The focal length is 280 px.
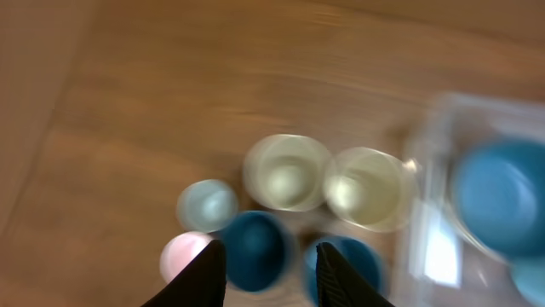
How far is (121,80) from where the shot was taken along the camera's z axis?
1.797 ft

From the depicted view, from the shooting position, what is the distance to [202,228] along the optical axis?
0.441m

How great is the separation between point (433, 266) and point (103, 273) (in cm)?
55.9

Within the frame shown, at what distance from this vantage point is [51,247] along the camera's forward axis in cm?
49.3

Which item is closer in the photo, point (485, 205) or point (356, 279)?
point (356, 279)

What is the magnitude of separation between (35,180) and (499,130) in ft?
2.581

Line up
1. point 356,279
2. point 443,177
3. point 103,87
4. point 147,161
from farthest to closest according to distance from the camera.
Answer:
point 103,87 → point 147,161 → point 443,177 → point 356,279

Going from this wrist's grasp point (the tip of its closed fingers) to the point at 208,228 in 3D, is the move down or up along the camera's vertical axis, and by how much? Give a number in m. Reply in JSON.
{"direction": "down", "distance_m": 0.086}

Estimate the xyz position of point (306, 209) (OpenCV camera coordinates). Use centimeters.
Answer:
(5.5, 9.5, 47.8)

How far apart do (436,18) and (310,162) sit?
0.373 m

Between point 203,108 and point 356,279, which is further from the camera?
point 203,108

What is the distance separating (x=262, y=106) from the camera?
1.703 ft

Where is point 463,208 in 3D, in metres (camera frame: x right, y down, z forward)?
(0.299, 0.085, 0.432)

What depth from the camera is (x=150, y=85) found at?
0.541m

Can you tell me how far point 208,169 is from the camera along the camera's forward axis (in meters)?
0.503

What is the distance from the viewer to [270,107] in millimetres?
518

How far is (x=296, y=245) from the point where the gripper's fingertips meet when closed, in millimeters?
394

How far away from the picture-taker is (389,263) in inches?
17.83

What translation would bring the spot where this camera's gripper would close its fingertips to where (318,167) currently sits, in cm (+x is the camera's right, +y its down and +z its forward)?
(7.7, -1.1, 38.1)

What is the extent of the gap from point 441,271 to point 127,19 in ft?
2.488

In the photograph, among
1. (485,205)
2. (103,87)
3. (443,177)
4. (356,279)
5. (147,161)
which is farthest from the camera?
(103,87)

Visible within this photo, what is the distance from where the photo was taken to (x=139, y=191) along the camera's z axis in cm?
50.3

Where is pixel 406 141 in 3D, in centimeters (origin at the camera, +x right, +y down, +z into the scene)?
(23.5, -2.2, 48.9)

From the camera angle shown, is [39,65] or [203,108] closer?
[203,108]

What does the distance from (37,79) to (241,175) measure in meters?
0.468

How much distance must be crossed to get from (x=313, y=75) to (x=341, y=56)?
0.066 metres

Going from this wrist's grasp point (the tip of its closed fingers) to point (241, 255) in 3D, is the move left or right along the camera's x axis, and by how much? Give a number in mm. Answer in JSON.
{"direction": "left", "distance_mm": 45}
